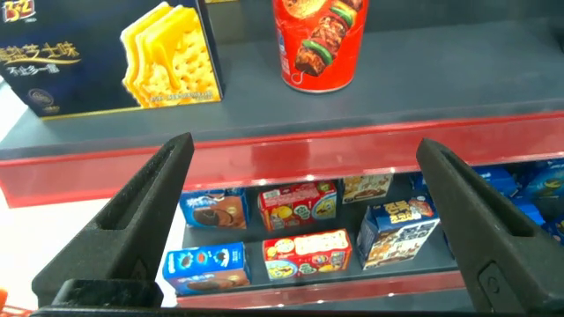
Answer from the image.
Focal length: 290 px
the spot at (39, 72) z-depth (m): 0.218
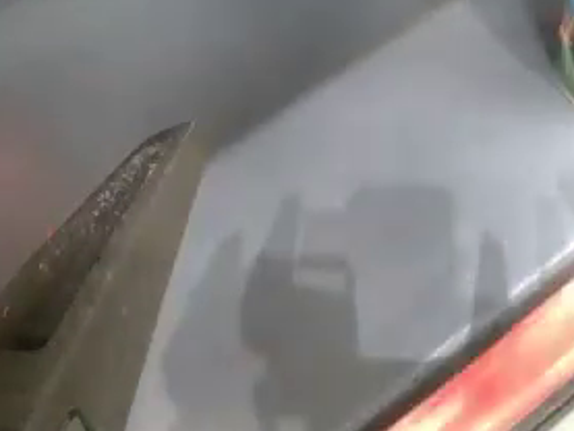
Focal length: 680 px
the spot at (371, 274) z-depth (m): 0.279
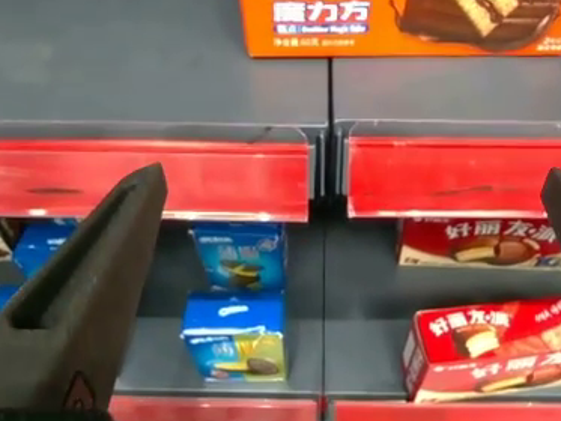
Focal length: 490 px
the spot at (376, 406) z-depth (m): 0.551
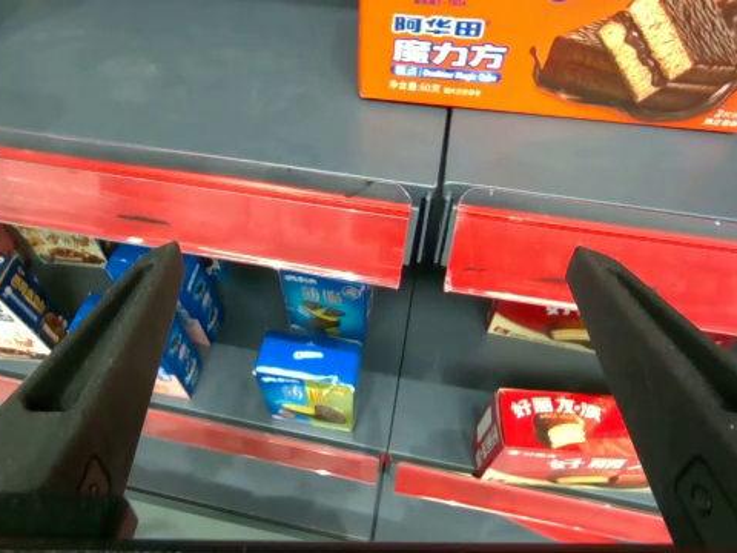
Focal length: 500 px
the spot at (350, 407) z-depth (m): 0.512
